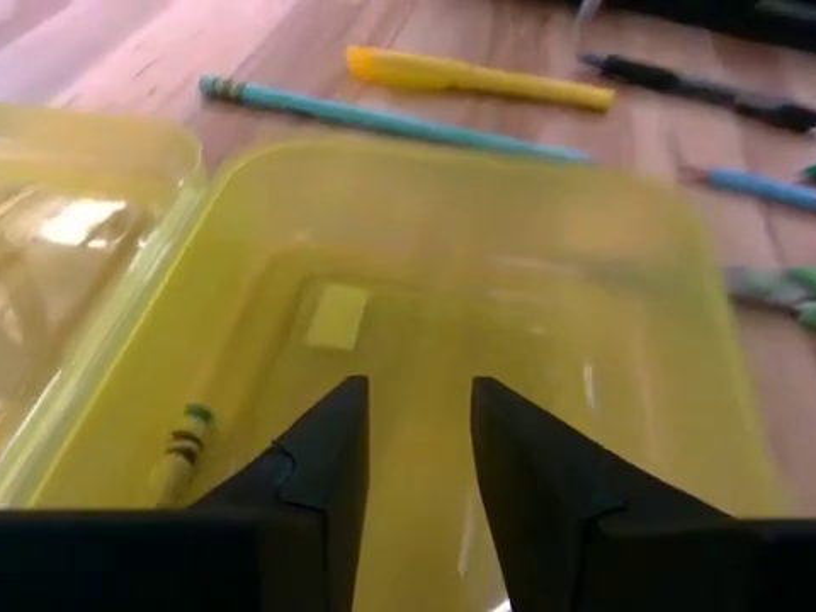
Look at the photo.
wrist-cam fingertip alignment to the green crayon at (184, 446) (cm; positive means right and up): (-6.0, -2.6)
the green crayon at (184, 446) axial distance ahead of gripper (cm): 2.5
